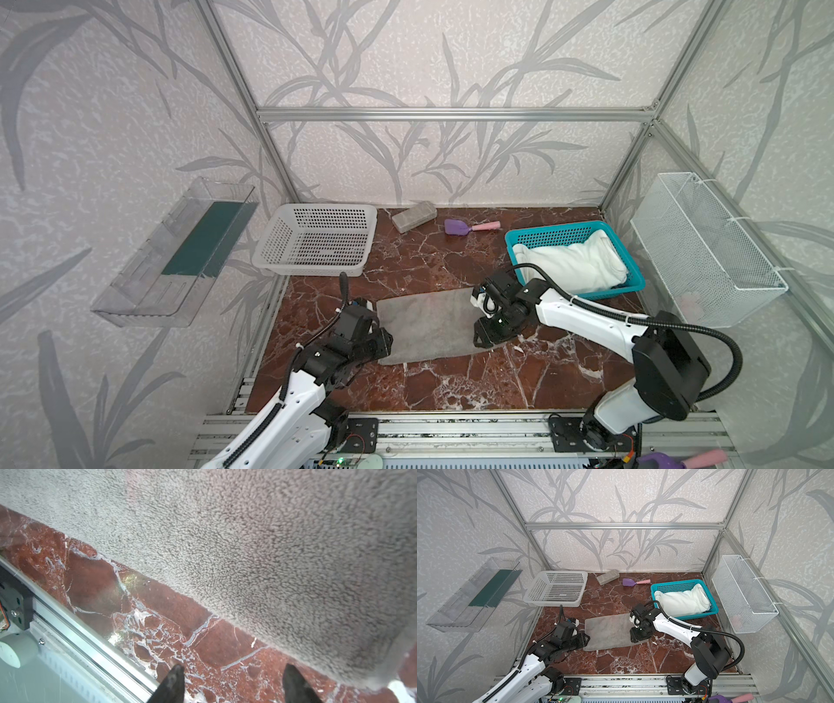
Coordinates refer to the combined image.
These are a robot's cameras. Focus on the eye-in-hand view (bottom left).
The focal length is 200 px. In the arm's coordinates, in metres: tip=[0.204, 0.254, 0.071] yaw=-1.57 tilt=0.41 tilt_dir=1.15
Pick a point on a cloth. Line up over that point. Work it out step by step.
Cloth: pixel (230, 507)
Where the gripper would land: (256, 614)
Offset right in the image ~ -0.016 m
Offset up in the image ~ 0.070 m
Image right, in the arm's axes = (cos(yaw), sin(yaw)) = (cos(-1.57), sin(-1.57)) = (0.001, -1.000)
Image up, in the arm's axes = (-sin(yaw), cos(yaw)) = (1.000, 0.001)
Move = offset right * image right + offset up * image up = -0.016 * (0.001, -1.000) + 0.070 * (1.000, 0.001) = (0.070, 0.016) m
Goal = tip + move = (0.204, 0.254) + (0.070, 0.016) = (0.274, 0.270) m
Distance to move = sqrt(0.070**2 + 0.016**2) = 0.072 m
Lined up before moving (within 0.02 m)? 0.072 >= 0.02, so no
